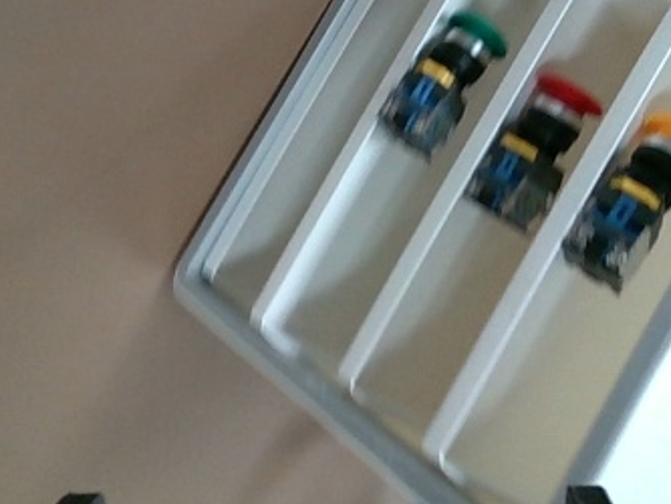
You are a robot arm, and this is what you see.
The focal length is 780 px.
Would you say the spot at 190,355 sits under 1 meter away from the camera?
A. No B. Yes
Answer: B
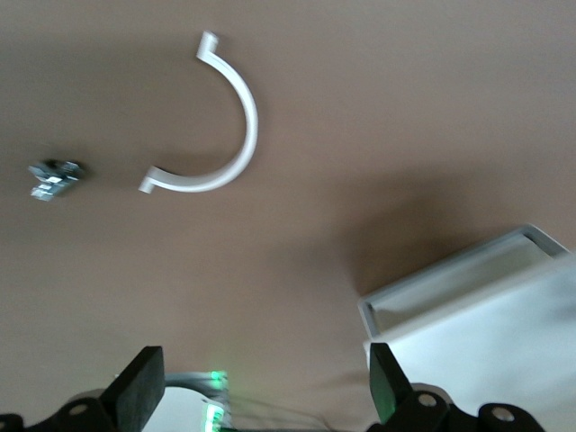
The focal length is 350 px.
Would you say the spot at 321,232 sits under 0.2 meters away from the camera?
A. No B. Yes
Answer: A
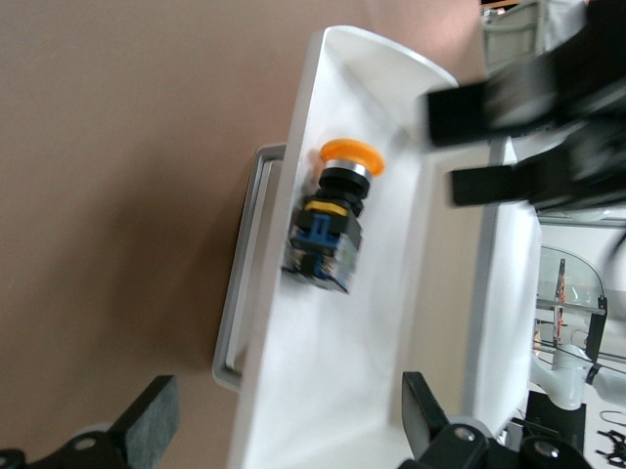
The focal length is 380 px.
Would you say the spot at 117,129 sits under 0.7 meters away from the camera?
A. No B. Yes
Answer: B
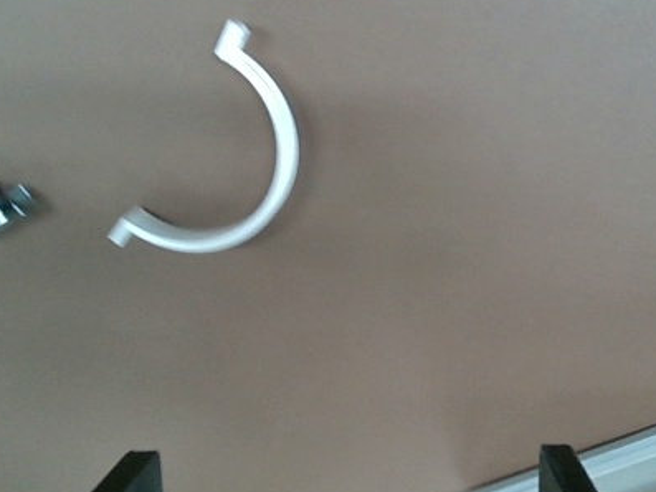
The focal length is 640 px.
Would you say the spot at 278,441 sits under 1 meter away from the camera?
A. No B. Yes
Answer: B
